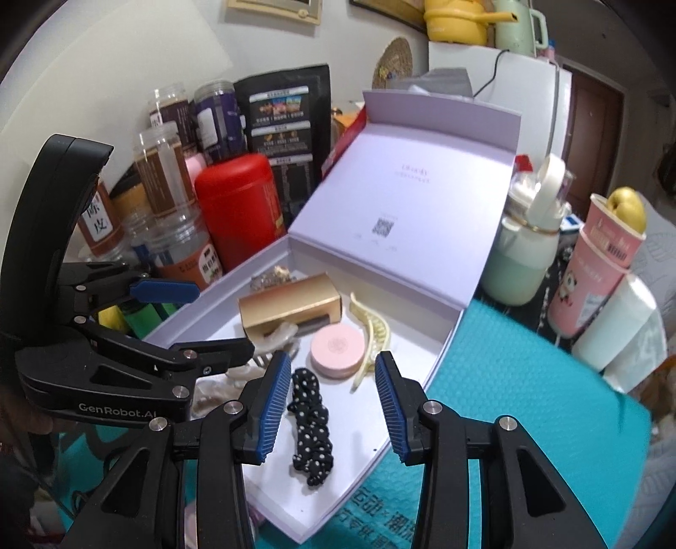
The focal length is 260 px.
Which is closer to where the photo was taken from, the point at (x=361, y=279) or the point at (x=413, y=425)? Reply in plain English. In the depth comparison of the point at (x=361, y=279) and the point at (x=413, y=425), the closer one is the point at (x=413, y=425).
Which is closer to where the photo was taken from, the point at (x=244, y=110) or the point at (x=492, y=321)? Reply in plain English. In the depth comparison of the point at (x=244, y=110) and the point at (x=492, y=321), the closer one is the point at (x=492, y=321).
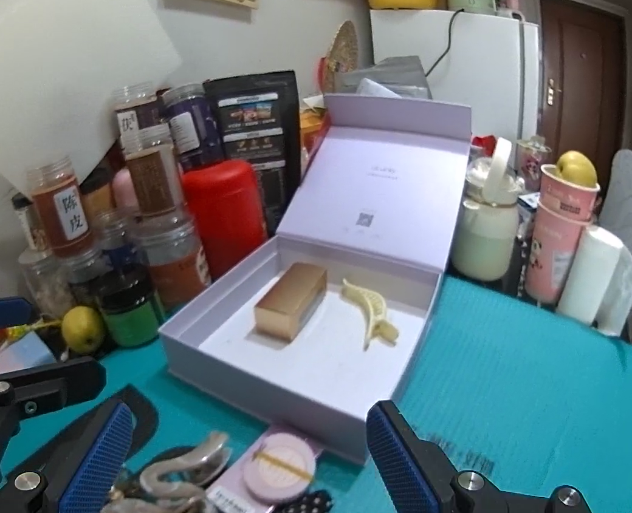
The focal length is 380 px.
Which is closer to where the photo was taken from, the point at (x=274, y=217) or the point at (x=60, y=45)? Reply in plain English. In the depth comparison of the point at (x=274, y=217) and the point at (x=60, y=45), the closer one is the point at (x=60, y=45).
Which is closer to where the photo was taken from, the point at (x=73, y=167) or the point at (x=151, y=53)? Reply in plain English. In the depth comparison of the point at (x=73, y=167) and the point at (x=151, y=53), the closer one is the point at (x=73, y=167).
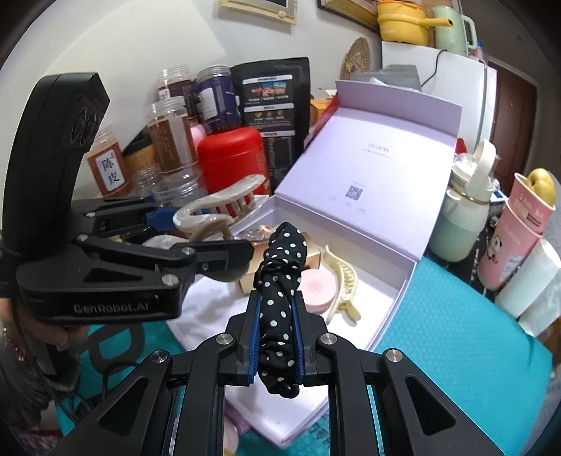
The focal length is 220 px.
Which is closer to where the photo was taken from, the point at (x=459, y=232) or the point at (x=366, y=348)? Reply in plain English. In the depth comparison of the point at (x=459, y=232) and the point at (x=366, y=348), the closer one is the point at (x=366, y=348).
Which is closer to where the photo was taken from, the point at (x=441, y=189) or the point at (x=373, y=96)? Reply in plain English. In the depth comparison of the point at (x=441, y=189) and the point at (x=373, y=96), the closer one is the point at (x=441, y=189).
